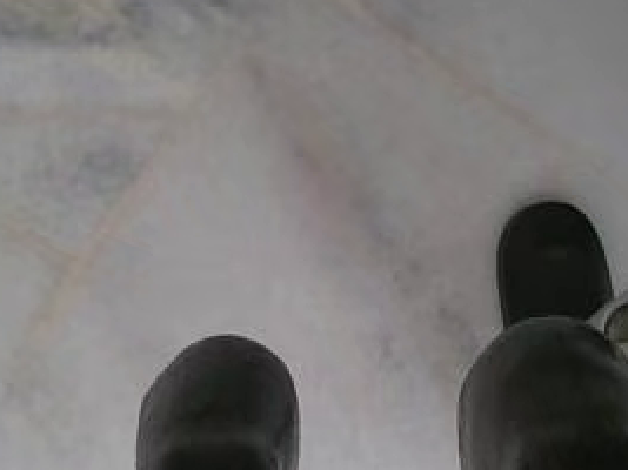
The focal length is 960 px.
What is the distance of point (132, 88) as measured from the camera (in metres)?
0.617

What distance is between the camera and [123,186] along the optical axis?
0.618 meters

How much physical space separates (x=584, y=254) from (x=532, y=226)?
3.5 cm

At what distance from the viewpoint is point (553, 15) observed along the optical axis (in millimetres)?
614

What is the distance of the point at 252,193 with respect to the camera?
0.611m

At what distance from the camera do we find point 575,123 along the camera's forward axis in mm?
598

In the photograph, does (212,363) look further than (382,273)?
No

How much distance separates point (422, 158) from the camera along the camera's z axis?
23.76 inches

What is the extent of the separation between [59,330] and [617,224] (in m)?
0.361

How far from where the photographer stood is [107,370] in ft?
2.036

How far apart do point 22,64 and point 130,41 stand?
0.071m

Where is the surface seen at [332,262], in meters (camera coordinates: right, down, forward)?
(0.012, 0.018, 0.607)

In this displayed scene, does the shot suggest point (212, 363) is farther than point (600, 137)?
No

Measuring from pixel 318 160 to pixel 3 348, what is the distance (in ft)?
0.790

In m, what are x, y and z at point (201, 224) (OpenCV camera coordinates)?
(-0.072, -0.006, 0.614)

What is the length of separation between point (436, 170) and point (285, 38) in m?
0.126

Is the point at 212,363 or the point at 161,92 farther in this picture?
the point at 161,92

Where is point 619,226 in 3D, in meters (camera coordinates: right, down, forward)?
(0.189, -0.004, 0.597)

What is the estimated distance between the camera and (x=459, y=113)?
60.3 cm

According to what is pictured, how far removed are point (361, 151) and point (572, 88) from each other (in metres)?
0.134

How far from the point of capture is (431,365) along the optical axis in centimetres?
60.4
